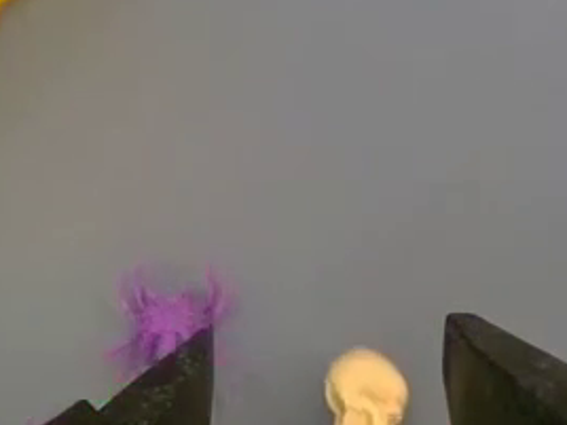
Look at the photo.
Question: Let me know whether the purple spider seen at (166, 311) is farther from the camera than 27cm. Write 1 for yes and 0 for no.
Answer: 0

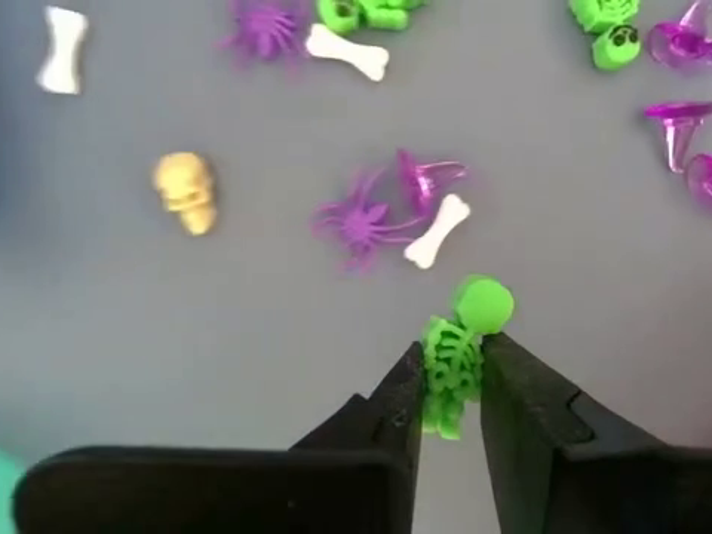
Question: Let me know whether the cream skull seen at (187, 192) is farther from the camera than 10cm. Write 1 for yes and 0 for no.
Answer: 1

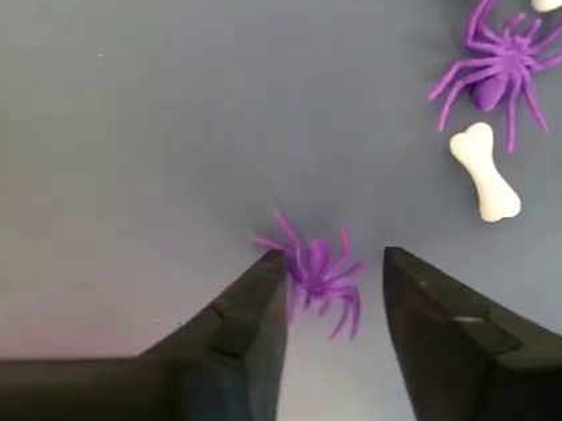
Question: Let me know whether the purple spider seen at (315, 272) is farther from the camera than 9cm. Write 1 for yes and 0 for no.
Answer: 1

